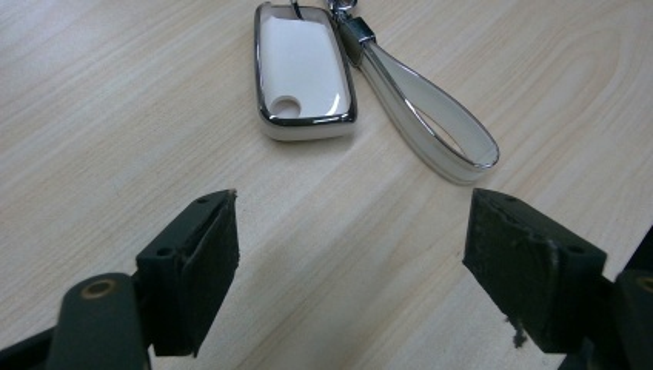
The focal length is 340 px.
* **less depth (the surface at (196, 108) vs the surface at (468, 326)):** surface at (468, 326)
* **less depth (the surface at (247, 36) vs the white key fob at (302, 73)):** white key fob at (302, 73)
* **less depth (the surface at (0, 195) vs the surface at (410, 40)):** surface at (0, 195)
* **less depth (the surface at (150, 96) vs the surface at (331, 299)):** surface at (331, 299)
* **the white key fob at (302, 73) to the surface at (247, 36) straight line (cm):** 4
